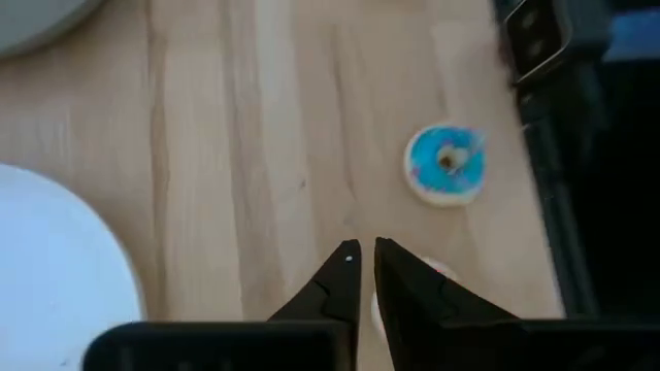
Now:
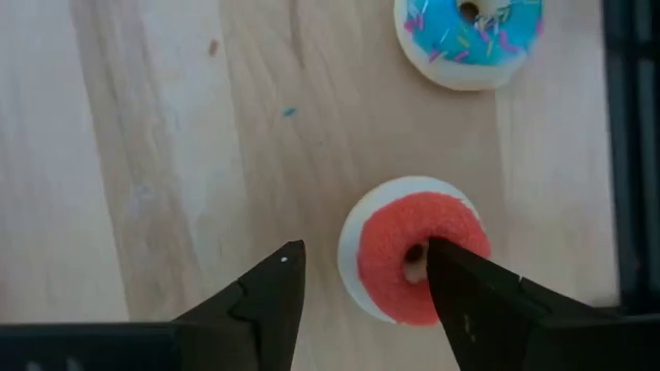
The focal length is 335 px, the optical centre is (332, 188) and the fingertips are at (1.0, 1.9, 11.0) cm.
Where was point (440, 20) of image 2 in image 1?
[429, 170]
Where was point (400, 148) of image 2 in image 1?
[412, 241]
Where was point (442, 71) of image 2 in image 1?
[433, 197]
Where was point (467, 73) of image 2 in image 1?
[448, 198]
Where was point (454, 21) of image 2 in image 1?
[436, 170]
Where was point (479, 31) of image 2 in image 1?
[451, 175]
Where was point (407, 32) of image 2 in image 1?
[413, 176]
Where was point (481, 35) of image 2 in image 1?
[452, 178]
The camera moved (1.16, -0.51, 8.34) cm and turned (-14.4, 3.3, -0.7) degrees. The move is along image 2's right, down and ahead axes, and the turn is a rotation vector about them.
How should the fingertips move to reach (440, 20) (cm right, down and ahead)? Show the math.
Match in image 1: (429, 170)
Lens distortion: small
Corrected for the turn = (429, 170) rotated by (14.4, -3.3, 0.7) degrees = (413, 85)
Shift in y = 85 - 20 = 65 px
Pixels from centre = 85 - 188 = -103 px
Depth = (focal length · move down - pixels from centre · move ahead) / shift = (335 · (-0.51) - (-103) · 8.34) / 65 = (-170.85 - (-859.02)) / 65 = 688.17 / 65 = 10.6 cm
Right of the camera = (x - centre x) · depth / focal length = (440 - 332) · 10.6 / 335 = 3.4 cm
Down from the camera = (y - centre y) · depth / focal length = (20 - 188) · 10.6 / 335 = -5.3 cm
Offset = (right, down, depth) - fingertips = (3.4, -5.3, 10.6) - (1.0, 1.9, 11.0) = (2.4, -7.2, -0.4) cm
Would closing now pinch that exact spot? no
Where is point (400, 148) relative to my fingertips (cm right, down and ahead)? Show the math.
Match in image 1: (412, 241)
Lens distortion: small
Corrected for the turn = (412, 241) rotated by (14.4, -3.3, 0.7) degrees = (391, 157)
Shift in x = 391 - 400 = -9 px, too small to triangulate
Depth by eye ≈ 12.4 cm
Right of the camera = (x - centre x) · depth / focal length = (400 - 332) · 12.4 / 335 = 2.5 cm
Down from the camera = (y - centre y) · depth / focal length = (148 - 188) · 12.4 / 335 = -1.5 cm
Offset = (right, down, depth) - fingertips = (2.5, -1.5, 12.4) - (1.0, 1.9, 11.0) = (1.5, -3.4, 1.4) cm
Would closing now pinch that exact spot? no
